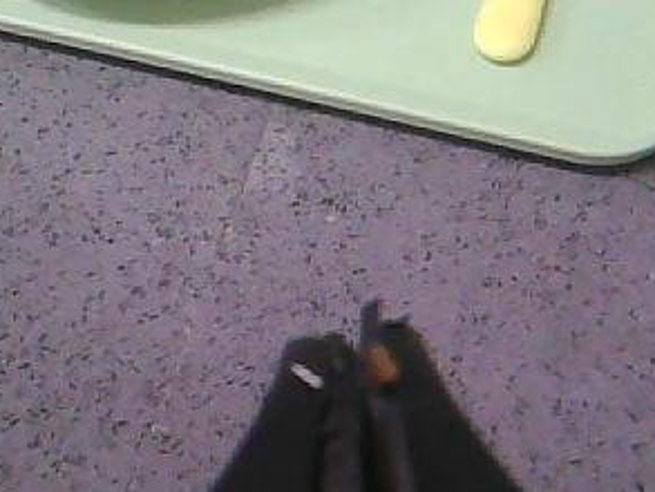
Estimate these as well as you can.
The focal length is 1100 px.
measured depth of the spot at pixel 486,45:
37.9 cm
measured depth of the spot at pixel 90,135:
36.9 cm
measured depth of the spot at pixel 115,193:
35.8 cm
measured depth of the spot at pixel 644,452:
31.4 cm
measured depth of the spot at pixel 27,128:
37.0 cm
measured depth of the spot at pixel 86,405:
32.2 cm
